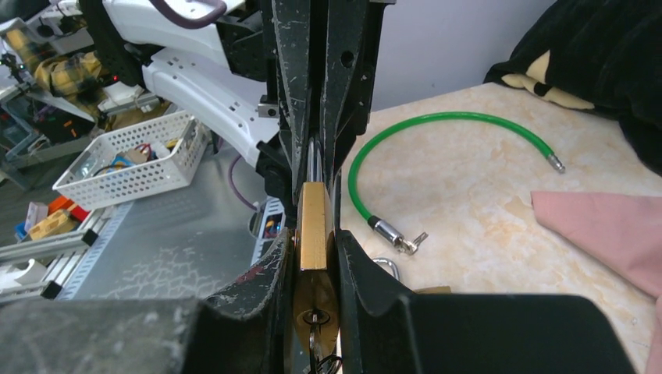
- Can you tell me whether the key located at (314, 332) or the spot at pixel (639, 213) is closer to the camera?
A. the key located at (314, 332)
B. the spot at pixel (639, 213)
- A
